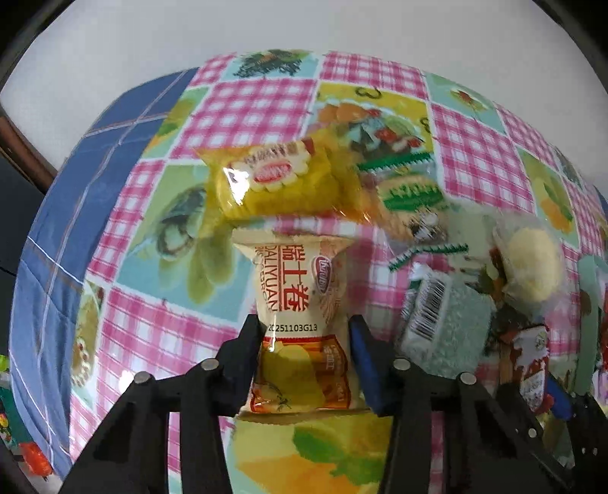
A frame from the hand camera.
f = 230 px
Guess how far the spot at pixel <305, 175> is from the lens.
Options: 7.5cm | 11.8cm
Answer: 11.8cm
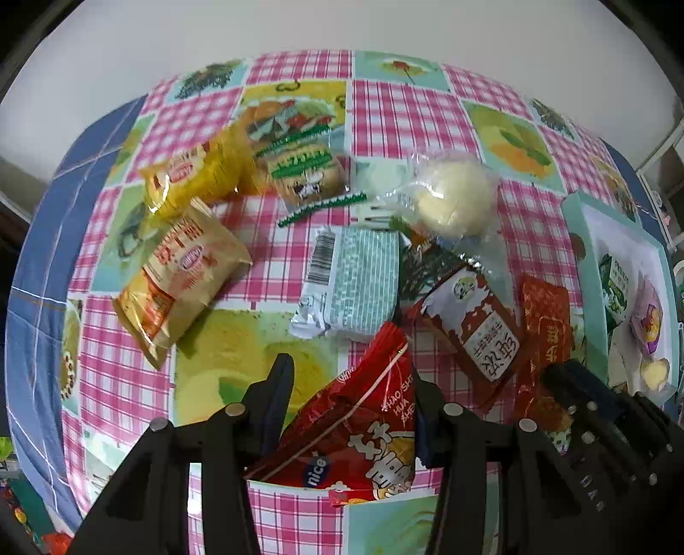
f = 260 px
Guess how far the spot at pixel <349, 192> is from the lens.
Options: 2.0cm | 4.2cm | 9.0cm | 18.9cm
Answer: 18.9cm
